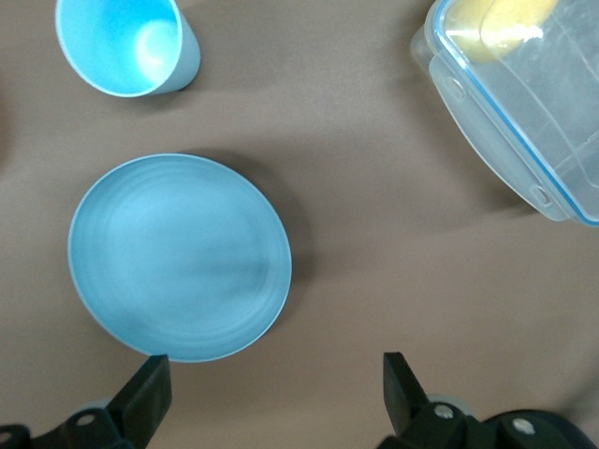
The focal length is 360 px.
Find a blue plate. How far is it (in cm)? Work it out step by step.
Position in the image: (179, 256)
Edge pixels: (70, 231), (290, 284)
Apparent size = sqrt((290 - 70)^2 + (284 - 231)^2) = 226 px
True size: about 20.3 cm
Distance from the camera = focal length * true size / apparent size = 360 * 20.3 / 226 = 32.3 cm
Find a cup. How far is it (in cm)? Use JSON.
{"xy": [126, 45], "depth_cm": 28.6}
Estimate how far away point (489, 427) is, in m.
0.103
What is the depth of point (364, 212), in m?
0.335
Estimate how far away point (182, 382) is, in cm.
38.2
